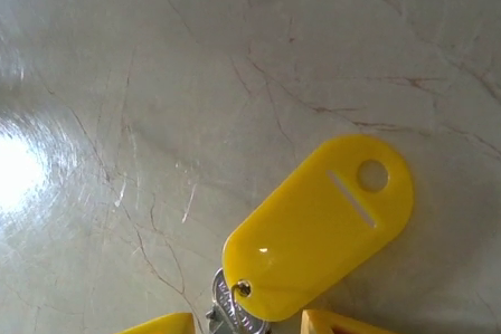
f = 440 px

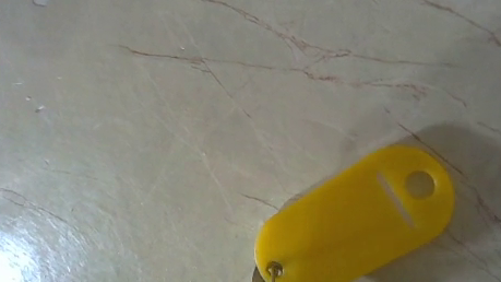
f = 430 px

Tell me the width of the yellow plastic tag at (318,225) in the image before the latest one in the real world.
about 22 mm
